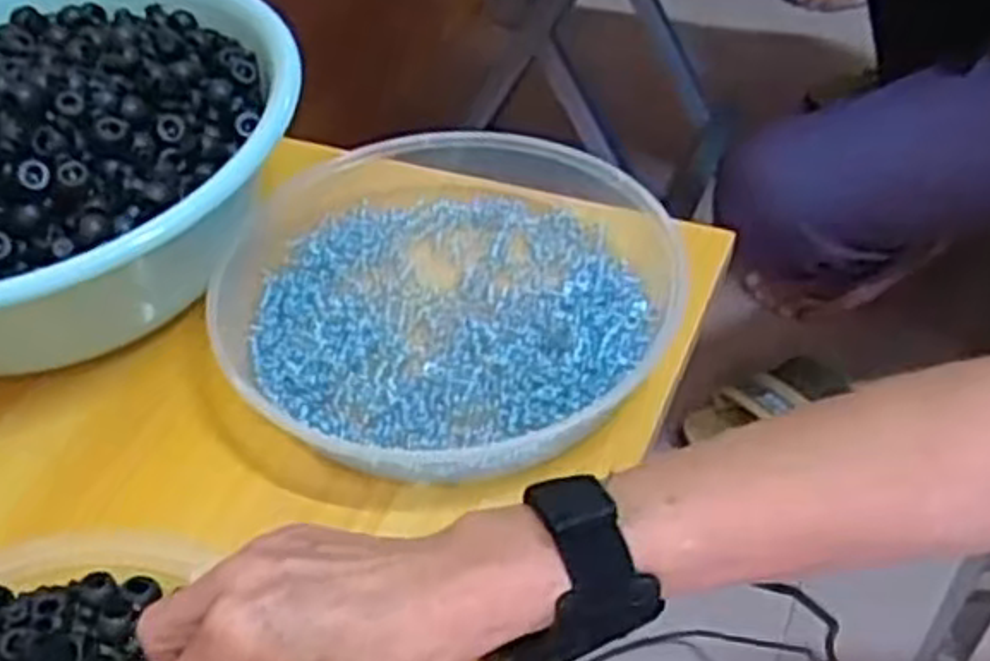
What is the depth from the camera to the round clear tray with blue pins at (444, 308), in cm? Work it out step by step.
Edges: (206, 299), (685, 299)
Physical size parallel to the image plane ≈ 24.3 cm
Size in pixels = 685 - 206 = 479 px
Focal length ≈ 1080 px
Depth = focal length × physical size / size in pixels = 1080 × 24.3 / 479 = 54.8 cm
